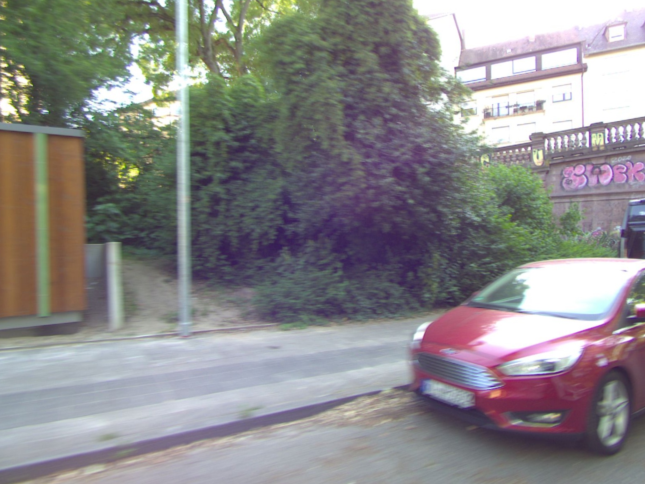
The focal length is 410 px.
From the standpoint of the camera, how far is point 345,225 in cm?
842

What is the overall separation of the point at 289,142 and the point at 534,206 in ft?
28.7

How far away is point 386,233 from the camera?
11.5 m

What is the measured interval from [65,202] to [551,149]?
2248 cm

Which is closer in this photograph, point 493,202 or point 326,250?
point 326,250

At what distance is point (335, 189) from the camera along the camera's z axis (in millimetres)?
7788

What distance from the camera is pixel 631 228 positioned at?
7.00 m

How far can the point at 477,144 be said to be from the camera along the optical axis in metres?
8.61

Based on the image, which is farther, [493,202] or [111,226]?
[493,202]

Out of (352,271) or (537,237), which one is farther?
(537,237)

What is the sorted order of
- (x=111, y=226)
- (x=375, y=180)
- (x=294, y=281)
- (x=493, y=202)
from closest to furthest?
1. (x=375, y=180)
2. (x=294, y=281)
3. (x=111, y=226)
4. (x=493, y=202)

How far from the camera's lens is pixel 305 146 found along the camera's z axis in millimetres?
8605

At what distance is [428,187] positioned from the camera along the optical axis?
897 cm

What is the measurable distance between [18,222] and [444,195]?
755cm

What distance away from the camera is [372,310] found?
8.69 metres

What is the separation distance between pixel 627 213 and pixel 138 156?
40.1 ft

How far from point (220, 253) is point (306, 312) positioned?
8.65 ft

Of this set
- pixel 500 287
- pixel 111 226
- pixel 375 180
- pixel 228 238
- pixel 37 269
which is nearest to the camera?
pixel 500 287

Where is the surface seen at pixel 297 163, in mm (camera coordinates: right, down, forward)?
(-538, -1619, 8780)

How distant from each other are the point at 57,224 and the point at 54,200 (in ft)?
1.16

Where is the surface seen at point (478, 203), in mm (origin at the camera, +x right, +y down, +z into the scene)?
(4306, -1015, 11376)

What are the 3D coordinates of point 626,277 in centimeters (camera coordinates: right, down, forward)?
(286, 32, 389)

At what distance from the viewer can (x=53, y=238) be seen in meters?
6.23
